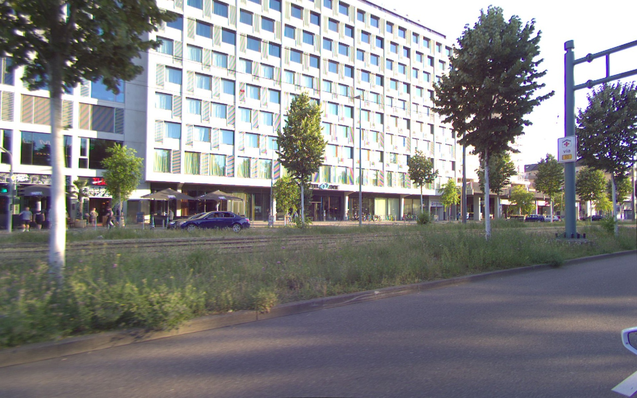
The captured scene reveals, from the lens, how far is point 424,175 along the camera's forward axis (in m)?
24.4

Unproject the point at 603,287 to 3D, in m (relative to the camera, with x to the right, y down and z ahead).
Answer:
(5.45, 1.58, 6.29)

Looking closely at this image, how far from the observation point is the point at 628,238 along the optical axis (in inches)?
519

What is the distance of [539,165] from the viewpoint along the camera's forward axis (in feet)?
115

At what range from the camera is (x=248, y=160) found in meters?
39.0

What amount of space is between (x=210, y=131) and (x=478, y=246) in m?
34.0

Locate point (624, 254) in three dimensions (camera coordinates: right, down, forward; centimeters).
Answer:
(982, 165, 1056)

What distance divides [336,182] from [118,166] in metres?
26.6

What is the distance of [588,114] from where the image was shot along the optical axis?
14819 millimetres

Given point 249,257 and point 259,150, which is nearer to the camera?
point 249,257

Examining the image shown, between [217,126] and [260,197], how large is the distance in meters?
41.0

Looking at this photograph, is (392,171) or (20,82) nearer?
(20,82)

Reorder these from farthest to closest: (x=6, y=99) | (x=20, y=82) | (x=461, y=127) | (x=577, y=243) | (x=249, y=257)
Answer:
(x=6, y=99), (x=577, y=243), (x=461, y=127), (x=249, y=257), (x=20, y=82)

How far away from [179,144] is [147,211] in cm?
761

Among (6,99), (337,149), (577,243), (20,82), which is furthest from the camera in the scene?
(337,149)

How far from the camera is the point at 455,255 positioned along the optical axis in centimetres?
749

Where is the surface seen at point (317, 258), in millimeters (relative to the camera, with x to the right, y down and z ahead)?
(-78, 1354, 8061)

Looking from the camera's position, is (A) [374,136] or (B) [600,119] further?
(A) [374,136]

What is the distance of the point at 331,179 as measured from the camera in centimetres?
4504

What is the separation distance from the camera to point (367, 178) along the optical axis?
48.5 m

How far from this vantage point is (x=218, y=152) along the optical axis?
37.1m

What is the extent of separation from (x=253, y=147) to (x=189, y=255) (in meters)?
33.2

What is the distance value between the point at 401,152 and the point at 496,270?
153ft
